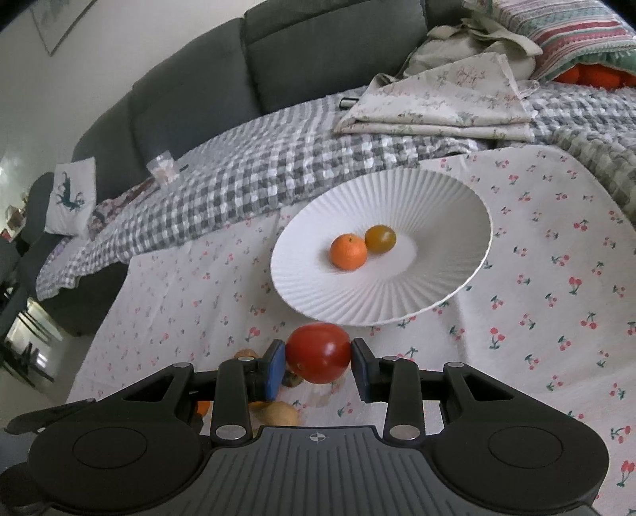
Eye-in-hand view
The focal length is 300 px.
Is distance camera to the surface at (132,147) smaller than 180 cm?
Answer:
yes
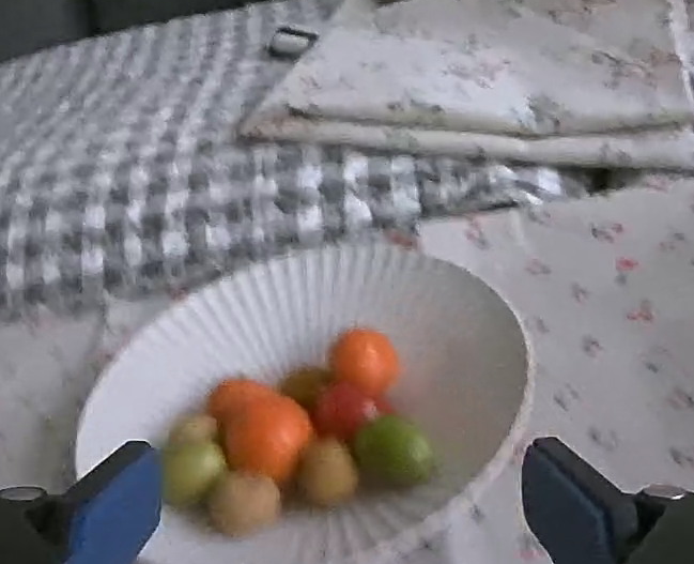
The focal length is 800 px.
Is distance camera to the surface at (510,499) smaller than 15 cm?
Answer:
no
